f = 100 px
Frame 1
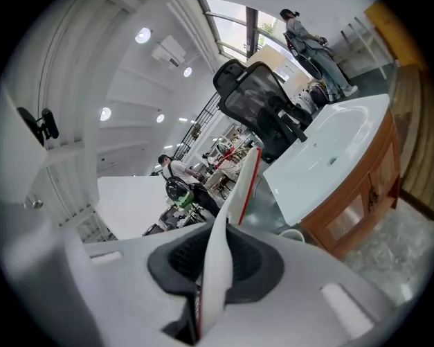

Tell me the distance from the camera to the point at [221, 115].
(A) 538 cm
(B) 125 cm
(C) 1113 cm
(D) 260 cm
A

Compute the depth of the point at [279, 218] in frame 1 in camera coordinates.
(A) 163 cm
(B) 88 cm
B

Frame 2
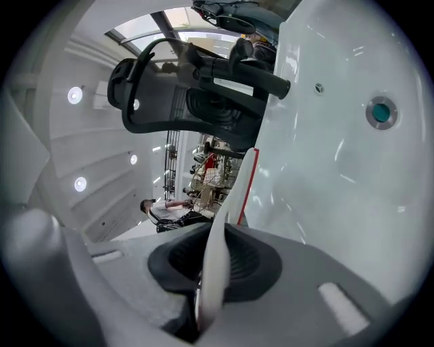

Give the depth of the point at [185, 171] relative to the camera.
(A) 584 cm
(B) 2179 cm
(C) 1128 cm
A

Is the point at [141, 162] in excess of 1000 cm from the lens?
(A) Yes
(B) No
B

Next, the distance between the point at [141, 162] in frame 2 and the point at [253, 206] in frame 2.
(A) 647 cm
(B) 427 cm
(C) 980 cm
A

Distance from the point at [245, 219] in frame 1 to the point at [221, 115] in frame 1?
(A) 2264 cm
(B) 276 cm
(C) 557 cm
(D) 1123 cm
C

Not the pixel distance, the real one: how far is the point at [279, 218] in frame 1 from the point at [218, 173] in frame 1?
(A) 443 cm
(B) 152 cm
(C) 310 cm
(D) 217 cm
B

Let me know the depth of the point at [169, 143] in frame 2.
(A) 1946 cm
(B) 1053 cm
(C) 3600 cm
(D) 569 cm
D

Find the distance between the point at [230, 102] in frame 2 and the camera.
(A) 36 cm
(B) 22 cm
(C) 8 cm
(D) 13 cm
A

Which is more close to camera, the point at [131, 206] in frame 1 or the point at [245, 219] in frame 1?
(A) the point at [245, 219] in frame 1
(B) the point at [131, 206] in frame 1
A

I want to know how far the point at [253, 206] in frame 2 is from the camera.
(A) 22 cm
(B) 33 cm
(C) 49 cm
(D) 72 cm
A

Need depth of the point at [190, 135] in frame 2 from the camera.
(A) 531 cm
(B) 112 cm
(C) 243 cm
A

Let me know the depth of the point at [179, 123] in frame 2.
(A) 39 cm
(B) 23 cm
A

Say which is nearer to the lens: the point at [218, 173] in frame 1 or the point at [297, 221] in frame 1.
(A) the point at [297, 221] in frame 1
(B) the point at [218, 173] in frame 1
A

